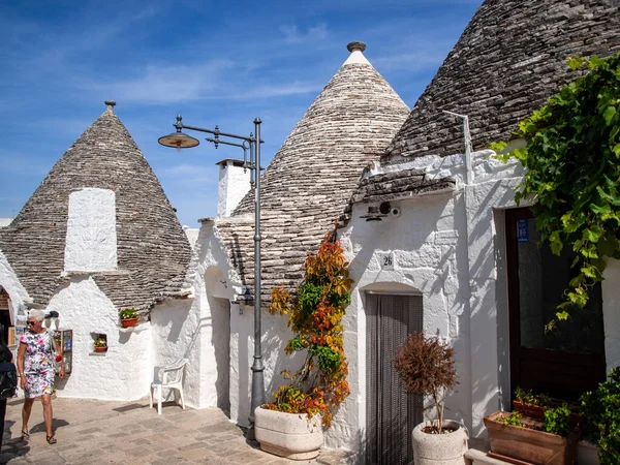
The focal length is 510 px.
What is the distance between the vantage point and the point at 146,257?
1351 cm

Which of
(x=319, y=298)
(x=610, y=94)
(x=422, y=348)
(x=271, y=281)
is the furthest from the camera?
(x=271, y=281)

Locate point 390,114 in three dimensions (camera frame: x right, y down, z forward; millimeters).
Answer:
(1830, -2704, 11742)

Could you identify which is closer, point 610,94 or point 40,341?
point 610,94

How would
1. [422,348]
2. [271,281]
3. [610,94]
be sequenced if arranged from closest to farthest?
[610,94], [422,348], [271,281]

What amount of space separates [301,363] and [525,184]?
13.9 feet

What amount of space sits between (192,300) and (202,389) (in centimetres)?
170

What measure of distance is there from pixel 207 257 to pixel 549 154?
668cm

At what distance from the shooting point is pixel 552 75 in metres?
5.44

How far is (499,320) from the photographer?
5.22 m

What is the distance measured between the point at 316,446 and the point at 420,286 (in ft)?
8.65

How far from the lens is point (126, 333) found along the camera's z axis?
1088 cm

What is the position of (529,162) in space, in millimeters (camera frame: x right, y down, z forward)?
(2044, -649, 4781)

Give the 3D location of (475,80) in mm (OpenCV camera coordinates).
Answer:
(2050, -1884, 6352)

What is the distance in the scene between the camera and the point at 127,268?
12.7 meters

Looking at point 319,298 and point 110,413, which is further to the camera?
point 110,413

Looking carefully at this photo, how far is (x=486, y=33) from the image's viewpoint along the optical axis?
672 cm

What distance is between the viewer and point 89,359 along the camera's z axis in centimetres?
1108

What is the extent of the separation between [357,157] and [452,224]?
5286mm

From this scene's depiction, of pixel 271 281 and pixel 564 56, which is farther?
pixel 271 281

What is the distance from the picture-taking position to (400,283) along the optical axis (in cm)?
627

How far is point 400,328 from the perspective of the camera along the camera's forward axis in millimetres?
6445

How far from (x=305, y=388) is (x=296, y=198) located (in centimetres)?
399
